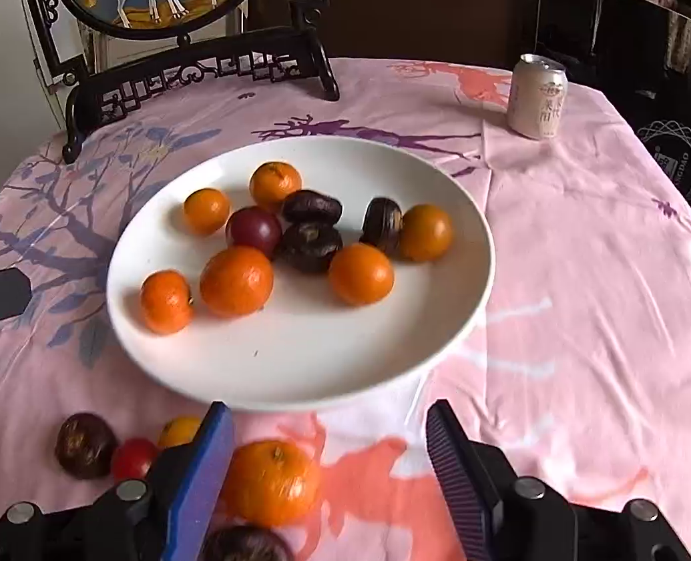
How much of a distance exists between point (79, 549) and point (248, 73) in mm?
583

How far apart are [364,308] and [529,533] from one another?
0.640 ft

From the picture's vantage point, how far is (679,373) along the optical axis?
0.200 metres

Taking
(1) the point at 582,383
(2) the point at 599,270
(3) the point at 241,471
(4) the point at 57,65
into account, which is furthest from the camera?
(4) the point at 57,65

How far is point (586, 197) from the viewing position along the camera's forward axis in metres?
0.326

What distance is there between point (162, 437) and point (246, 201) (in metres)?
0.210

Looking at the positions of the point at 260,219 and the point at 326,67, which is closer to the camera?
the point at 260,219

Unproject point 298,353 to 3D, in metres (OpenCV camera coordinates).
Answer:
(-0.027, 0.042, 0.230)

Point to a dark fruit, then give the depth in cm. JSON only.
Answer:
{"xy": [85, 445], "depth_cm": 17.7}

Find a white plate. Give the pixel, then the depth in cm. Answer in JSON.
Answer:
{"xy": [406, 337], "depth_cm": 23.2}

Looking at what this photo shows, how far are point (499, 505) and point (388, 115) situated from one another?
0.451 m

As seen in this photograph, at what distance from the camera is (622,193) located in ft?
1.078

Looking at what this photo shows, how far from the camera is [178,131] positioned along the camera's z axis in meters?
0.457

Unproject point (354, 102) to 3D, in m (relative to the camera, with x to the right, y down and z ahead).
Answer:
(0.012, -0.226, 0.488)

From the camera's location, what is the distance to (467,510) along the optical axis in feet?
0.256

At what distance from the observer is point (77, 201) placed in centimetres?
38.0

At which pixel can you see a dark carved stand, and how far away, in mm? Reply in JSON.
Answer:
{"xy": [199, 64], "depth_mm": 491}

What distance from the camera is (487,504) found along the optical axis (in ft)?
0.232

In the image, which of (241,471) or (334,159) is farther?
(334,159)

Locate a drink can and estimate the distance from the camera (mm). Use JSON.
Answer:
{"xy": [537, 97], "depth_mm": 380}

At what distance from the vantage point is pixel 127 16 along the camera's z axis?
40.6cm
